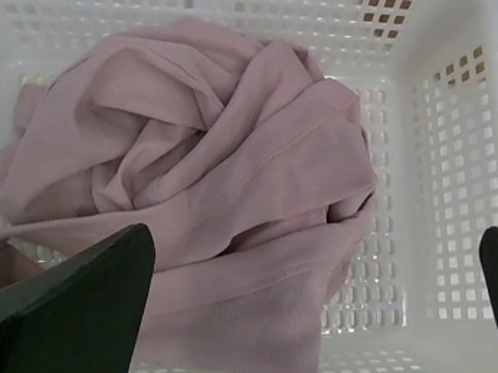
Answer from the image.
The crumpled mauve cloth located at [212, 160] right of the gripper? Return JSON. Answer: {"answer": false}
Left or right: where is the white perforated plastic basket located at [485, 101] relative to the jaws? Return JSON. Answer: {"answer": "right"}
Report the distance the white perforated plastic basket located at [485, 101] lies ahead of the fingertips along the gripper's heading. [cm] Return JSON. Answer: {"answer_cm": 16.8}
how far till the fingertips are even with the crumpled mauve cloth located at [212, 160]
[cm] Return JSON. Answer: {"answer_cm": 12.7}
